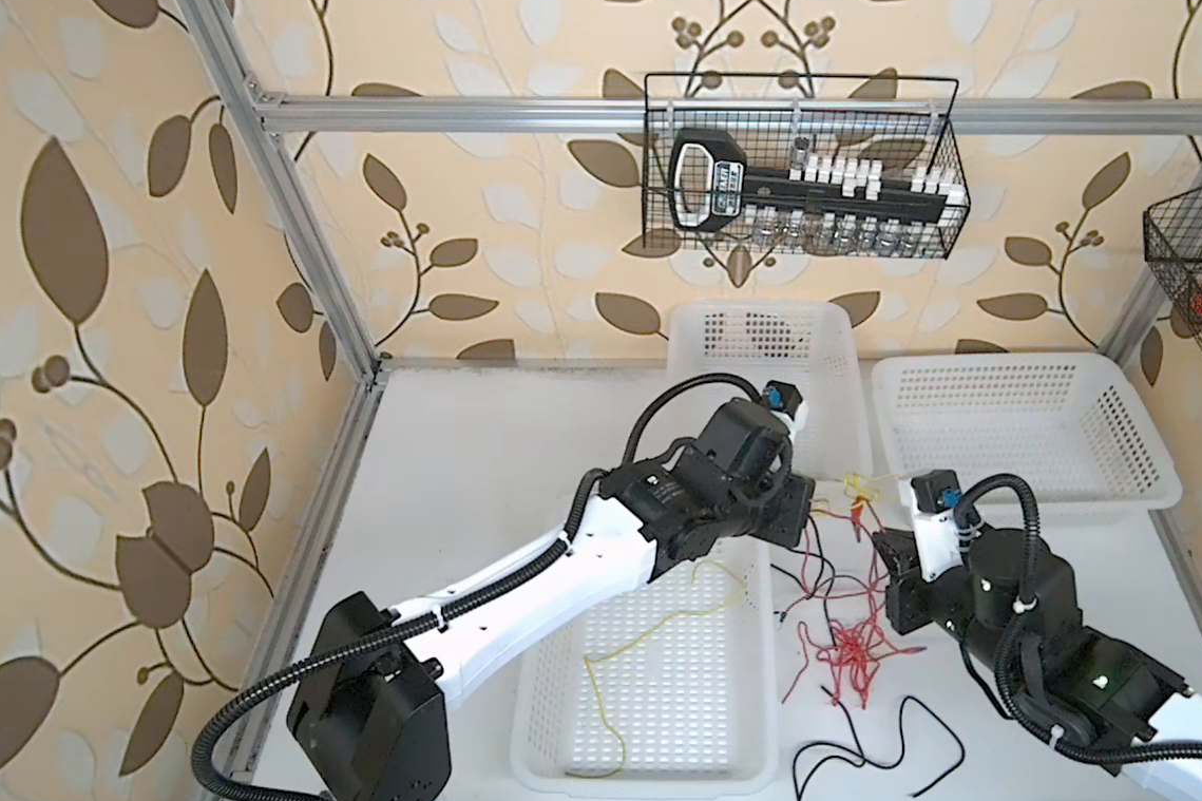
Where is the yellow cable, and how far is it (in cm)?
(723, 606), 94.9 cm
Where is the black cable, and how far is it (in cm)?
(858, 749), 84.9 cm
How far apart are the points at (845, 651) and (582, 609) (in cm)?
45.9
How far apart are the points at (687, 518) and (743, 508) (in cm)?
9.7
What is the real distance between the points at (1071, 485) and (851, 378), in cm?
33.8
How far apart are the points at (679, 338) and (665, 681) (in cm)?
48.0
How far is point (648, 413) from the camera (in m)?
0.738
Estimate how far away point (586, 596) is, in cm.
53.1
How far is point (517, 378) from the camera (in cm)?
122.4
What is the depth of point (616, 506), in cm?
56.4
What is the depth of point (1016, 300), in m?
1.161
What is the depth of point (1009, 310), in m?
1.186
